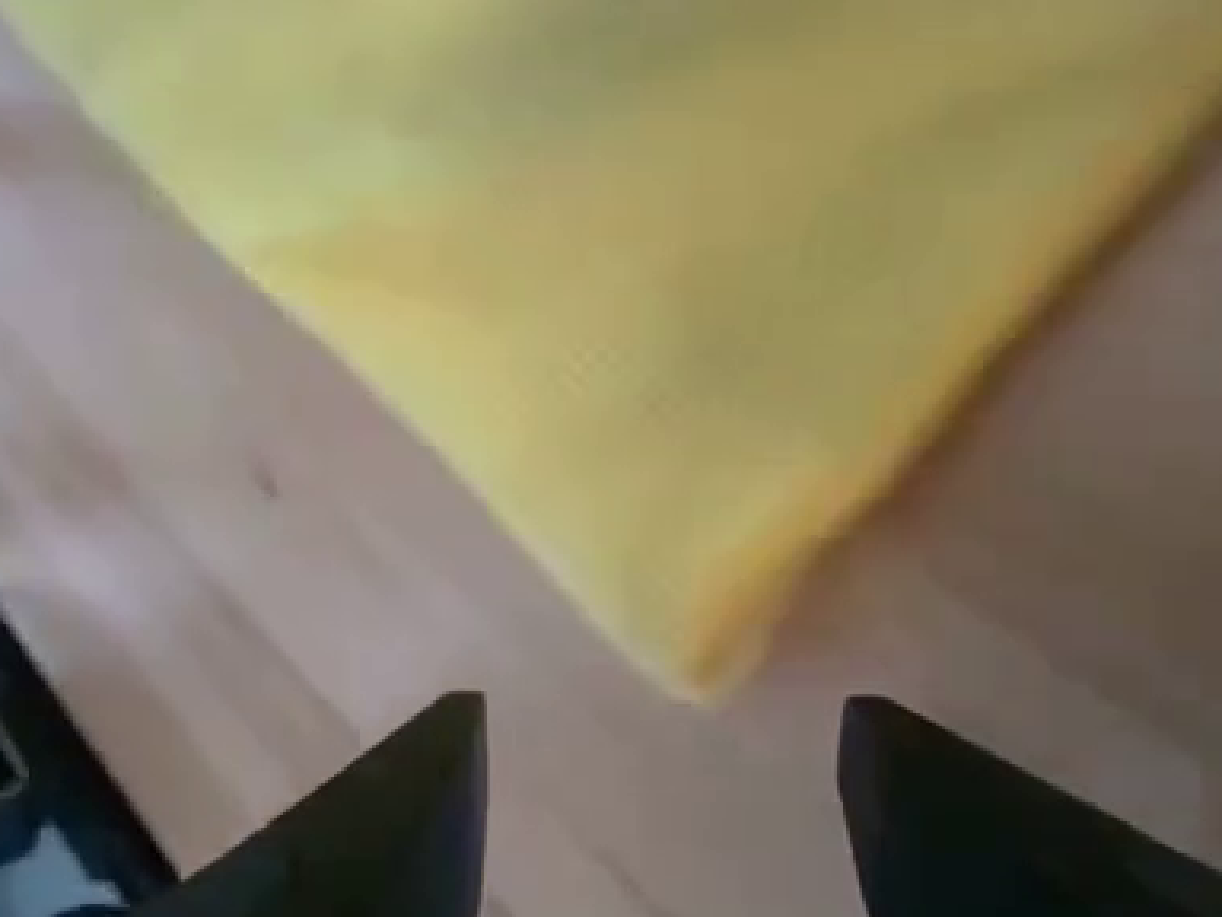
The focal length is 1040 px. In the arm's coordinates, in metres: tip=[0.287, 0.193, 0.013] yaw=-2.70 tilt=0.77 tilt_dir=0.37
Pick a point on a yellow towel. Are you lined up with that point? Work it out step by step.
Yellow towel: at (669, 224)
Going straight down, the gripper lands at: (808, 668)
Offset right in the image ≈ -0.023 m
Offset up in the image ≈ 0.052 m
Image right, in the arm's axes = (cos(yaw), sin(yaw)) = (cos(-2.70), sin(-2.70)) = (-0.904, -0.427)
Image up, in the arm's axes = (-sin(yaw), cos(yaw)) = (0.427, -0.904)
Move = offset right · image right + offset up · image up = -0.023 · (-0.904, -0.427) + 0.052 · (0.427, -0.904) = (0.043, -0.037) m
Goal = tip + move = (0.287, 0.193) + (0.043, -0.037) = (0.330, 0.156) m
Distance to move = √(0.043² + (-0.037)²) = 0.057 m
Lined up (within 0.02 m)? 0.057 ≥ 0.02, so no
